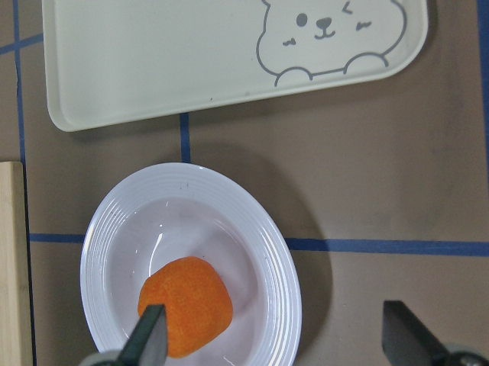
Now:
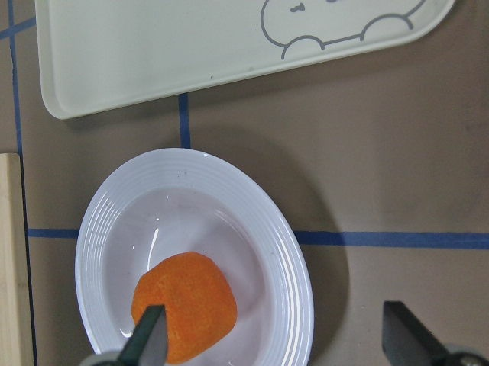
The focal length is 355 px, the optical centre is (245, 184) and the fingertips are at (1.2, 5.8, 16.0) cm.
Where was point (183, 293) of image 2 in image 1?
[186, 293]
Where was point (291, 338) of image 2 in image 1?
[281, 334]
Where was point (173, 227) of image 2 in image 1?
[174, 234]
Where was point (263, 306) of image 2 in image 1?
[256, 305]
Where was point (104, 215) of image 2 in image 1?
[109, 222]
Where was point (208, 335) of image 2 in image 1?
[208, 331]
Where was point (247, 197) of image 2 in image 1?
[243, 207]
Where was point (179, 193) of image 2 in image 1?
[180, 203]
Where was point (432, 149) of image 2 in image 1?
[404, 168]
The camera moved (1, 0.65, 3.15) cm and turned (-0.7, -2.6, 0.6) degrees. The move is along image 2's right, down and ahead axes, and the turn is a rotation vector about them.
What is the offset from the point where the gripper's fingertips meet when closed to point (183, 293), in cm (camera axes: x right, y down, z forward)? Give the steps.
In image 1: (186, 293)
Lens distortion: small
Without the rotation = (186, 293) rotated by (0.7, 2.6, -0.6) degrees = (204, 288)
Disparity in x = 204 - 183 = 21 px
Pixels from centre = 204 - 245 = -41 px
Depth = (focal length * move right - pixels from centre * move ahead) / disparity = (355 * 1 - (-41) * 3.15) / 21 = (355 - (-129.15)) / 21 = 484.15 / 21 = 23.1 cm
Right of the camera = (x - centre x) * depth / focal length = (183 - 245) * 23.1 / 355 = -4.0 cm
Down from the camera = (y - centre y) * depth / focal length = (293 - 184) * 23.1 / 355 = 7.1 cm
Offset = (right, down, depth) - fingertips = (-4.0, 7.1, 23.1) - (1.2, 5.8, 16.0) = (-5.2, 1.3, 7.1) cm
Between the fingers? no
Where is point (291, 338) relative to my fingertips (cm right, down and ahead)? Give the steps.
In image 1: (281, 334)
Lens distortion: small
Without the rotation = (281, 334) rotated by (0.7, 2.6, -0.6) degrees = (299, 329)
Disparity in y = 329 - 338 = -9 px, too small to triangulate
Estimated depth ≈ 23.6 cm
Right of the camera = (x - centre x) * depth / focal length = (291 - 245) * 23.6 / 355 = 3.1 cm
Down from the camera = (y - centre y) * depth / focal length = (338 - 184) * 23.6 / 355 = 10.2 cm
Offset = (right, down, depth) - fingertips = (3.1, 10.2, 23.6) - (1.2, 5.8, 16.0) = (1.9, 4.4, 7.6) cm
Between the fingers? no
